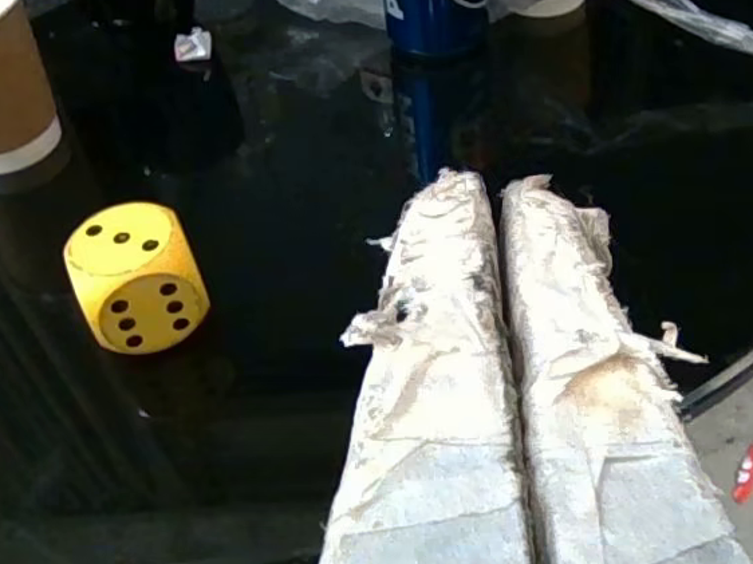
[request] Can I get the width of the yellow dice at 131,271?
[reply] About 2.0 inches.
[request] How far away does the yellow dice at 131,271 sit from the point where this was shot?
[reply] Roughly 14.2 inches.
